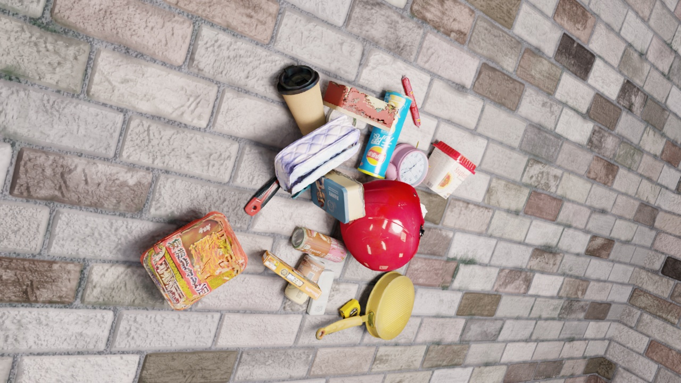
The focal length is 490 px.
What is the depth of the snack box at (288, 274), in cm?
113.9
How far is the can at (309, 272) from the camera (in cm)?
121.5
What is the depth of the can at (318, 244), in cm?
121.1
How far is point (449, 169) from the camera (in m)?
1.295
